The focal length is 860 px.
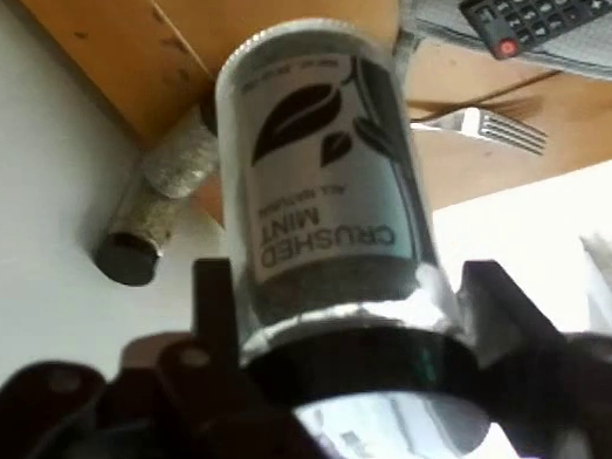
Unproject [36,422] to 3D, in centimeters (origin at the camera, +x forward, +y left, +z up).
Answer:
(10.5, 3.4, -2.4)

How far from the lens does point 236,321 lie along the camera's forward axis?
139mm

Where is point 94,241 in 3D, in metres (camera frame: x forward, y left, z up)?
(0.591, 0.149, -0.009)

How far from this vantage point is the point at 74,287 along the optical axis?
56.7cm

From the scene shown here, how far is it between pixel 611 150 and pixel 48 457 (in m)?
0.520

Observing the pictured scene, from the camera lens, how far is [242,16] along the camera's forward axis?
20.92 inches

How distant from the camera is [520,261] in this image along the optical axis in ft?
6.085

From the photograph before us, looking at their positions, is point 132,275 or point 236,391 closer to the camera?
point 236,391

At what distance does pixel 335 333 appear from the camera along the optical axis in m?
0.136

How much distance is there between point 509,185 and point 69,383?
51.5 cm

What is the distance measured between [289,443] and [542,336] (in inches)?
2.26

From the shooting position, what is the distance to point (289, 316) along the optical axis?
13.9 centimetres

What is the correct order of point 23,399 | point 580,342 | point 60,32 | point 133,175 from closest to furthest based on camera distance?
1. point 23,399
2. point 580,342
3. point 60,32
4. point 133,175

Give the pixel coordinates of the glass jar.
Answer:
(325,184)

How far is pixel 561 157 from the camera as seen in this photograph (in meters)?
0.574

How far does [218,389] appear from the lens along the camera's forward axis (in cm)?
11.5

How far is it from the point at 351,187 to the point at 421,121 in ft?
1.393

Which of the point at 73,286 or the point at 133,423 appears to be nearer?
the point at 133,423
